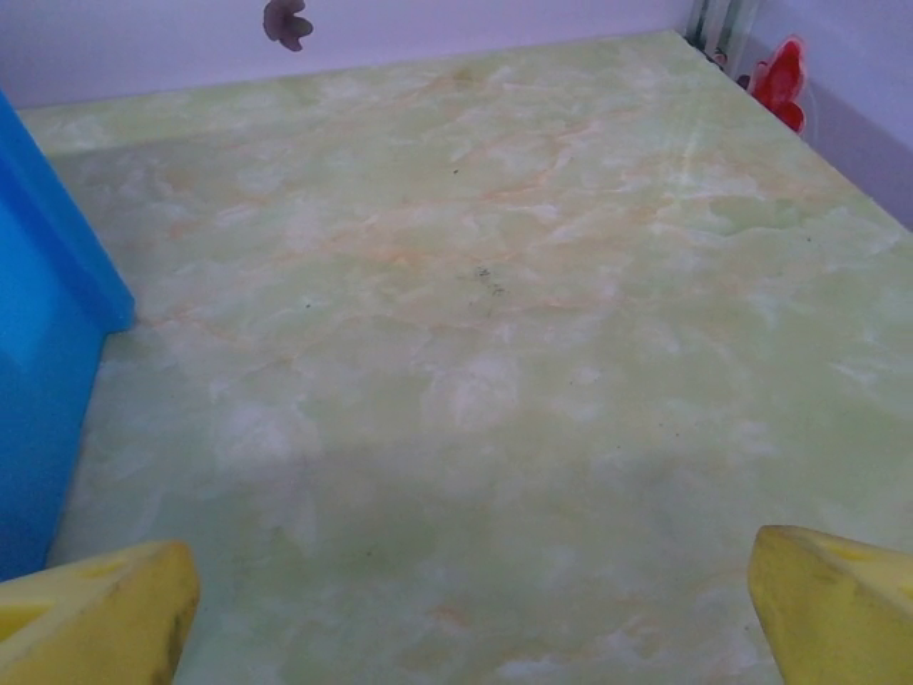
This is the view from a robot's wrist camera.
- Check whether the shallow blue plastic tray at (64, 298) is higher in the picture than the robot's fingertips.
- Yes.
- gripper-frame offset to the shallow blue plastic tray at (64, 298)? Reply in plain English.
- You'd move 13.9 cm left, 0.6 cm up and 11.1 cm forward.
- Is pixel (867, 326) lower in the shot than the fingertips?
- No.
